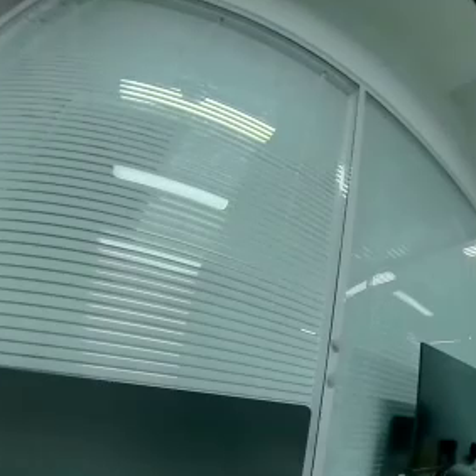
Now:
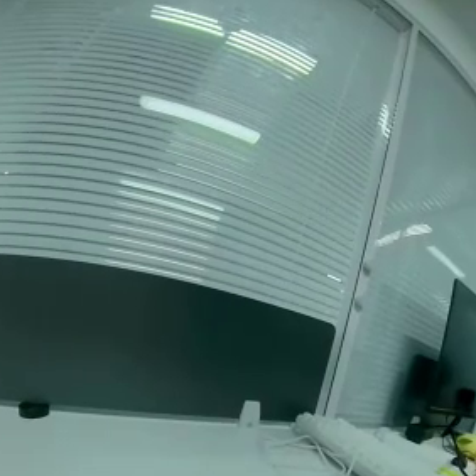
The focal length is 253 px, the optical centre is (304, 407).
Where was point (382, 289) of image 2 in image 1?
[353, 352]
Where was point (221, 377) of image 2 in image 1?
[205, 469]
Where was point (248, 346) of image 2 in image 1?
[228, 437]
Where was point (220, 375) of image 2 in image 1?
[203, 467]
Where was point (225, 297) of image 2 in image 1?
[200, 394]
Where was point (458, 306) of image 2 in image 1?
[428, 364]
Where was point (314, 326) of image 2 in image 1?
[290, 407]
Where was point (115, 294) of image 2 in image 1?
[93, 401]
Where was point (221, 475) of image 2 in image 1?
out of view
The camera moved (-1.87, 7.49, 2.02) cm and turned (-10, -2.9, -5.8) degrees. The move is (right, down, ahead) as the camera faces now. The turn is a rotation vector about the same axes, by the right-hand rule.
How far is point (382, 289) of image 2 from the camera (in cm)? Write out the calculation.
Same point in image 1: (353, 352)
Lens distortion: too large to triangulate
Depth by eye: about 63.1 cm
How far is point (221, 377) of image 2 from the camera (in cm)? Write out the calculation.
Same point in image 1: (205, 469)
Lens distortion: too large to triangulate
Depth by eye: about 46.2 cm
